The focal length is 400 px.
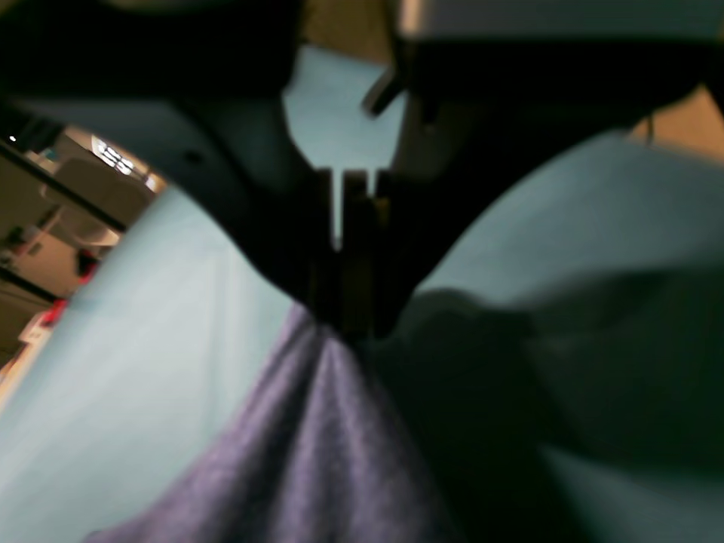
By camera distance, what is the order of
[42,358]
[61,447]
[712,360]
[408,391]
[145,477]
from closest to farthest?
[712,360] < [408,391] < [145,477] < [61,447] < [42,358]

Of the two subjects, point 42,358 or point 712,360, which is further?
point 42,358

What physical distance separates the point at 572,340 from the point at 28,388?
0.65 metres

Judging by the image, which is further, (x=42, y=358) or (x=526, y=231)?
(x=42, y=358)

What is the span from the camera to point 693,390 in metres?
0.08

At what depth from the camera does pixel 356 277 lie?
9.4 centimetres

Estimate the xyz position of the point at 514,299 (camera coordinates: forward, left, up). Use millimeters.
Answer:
(114, -43, -8)

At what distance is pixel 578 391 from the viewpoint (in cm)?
9.0

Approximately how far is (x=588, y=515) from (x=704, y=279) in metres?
0.05

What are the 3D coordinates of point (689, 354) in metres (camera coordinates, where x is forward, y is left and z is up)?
(0.082, -0.064, -0.016)

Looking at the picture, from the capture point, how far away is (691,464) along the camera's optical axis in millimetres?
71

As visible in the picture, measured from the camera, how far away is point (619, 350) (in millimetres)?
90

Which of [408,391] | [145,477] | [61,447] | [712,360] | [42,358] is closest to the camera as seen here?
[712,360]

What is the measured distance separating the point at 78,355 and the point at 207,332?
0.975 ft

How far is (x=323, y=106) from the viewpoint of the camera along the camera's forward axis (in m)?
0.37

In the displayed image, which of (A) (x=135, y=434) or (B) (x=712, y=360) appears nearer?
(B) (x=712, y=360)

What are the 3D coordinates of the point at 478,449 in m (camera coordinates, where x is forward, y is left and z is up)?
(0.095, -0.027, -0.041)

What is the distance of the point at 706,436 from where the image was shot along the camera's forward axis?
7.3cm

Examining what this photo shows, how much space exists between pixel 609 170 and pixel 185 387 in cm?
20.9

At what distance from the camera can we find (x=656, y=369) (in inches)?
3.30

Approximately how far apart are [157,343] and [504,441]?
26.3 cm

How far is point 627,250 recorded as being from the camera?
0.339 feet

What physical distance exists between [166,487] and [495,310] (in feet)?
0.49
